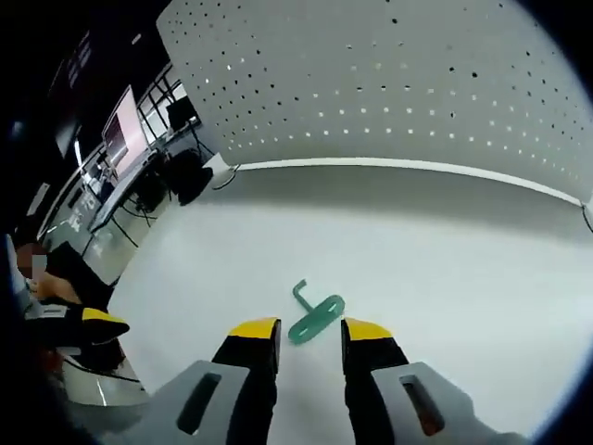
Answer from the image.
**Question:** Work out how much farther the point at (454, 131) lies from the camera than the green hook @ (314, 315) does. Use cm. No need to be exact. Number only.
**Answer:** 2

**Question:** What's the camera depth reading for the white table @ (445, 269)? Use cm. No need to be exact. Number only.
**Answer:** 13

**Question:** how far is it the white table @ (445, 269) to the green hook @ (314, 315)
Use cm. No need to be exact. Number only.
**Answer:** 11

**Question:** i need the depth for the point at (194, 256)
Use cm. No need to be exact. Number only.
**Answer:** 22

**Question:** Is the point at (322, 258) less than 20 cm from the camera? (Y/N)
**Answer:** Y

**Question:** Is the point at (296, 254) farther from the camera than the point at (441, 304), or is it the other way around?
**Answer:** point at (296, 254)

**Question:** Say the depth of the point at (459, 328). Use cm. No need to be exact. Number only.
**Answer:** 9

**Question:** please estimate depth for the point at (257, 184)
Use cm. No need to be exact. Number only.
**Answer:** 29

